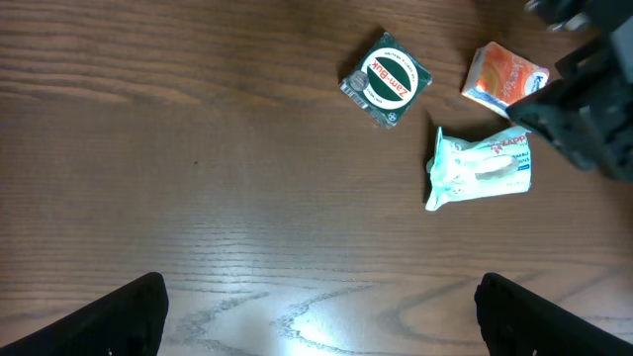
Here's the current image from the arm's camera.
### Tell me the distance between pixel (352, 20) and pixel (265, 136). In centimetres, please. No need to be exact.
14

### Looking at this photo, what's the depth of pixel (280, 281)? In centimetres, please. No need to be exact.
32

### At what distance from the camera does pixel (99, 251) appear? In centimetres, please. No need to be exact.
29

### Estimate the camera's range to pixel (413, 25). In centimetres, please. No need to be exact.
32

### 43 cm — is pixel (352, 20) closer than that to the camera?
yes

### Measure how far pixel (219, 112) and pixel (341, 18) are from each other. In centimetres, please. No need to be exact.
15

